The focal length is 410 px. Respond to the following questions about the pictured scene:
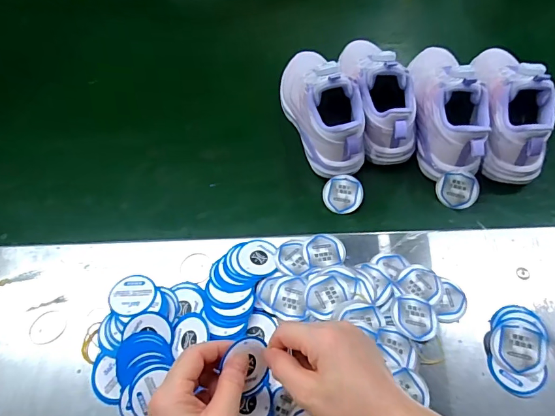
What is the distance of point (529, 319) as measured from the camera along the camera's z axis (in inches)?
16.06

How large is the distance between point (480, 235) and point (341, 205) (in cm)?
16.1

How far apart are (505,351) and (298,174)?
1.013 ft

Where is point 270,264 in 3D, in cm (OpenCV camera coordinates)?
(-0.8, 6.2, 45.5)

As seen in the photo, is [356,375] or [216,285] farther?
[216,285]

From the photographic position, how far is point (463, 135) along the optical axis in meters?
0.47

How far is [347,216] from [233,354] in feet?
0.81

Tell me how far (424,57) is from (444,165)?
18.7 cm

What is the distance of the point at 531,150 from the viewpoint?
46.8cm

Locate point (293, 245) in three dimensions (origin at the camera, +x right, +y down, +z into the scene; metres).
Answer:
(0.018, 0.043, 0.471)

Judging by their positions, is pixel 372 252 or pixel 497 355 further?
pixel 372 252

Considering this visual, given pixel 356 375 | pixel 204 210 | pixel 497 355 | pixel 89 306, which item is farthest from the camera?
pixel 204 210

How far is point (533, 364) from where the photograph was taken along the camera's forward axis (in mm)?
390

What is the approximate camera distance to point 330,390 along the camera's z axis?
0.926 feet

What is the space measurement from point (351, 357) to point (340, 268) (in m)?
0.16

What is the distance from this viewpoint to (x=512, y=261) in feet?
1.49

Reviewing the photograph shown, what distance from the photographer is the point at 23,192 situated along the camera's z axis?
0.54 m

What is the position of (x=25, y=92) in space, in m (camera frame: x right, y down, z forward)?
(-0.420, -0.192, 0.691)

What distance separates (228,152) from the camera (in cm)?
57.6

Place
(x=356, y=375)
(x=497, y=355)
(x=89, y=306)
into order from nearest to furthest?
(x=356, y=375) → (x=497, y=355) → (x=89, y=306)

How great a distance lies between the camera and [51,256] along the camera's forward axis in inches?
18.71

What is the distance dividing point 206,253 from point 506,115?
15.33 inches

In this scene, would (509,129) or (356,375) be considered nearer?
(356,375)
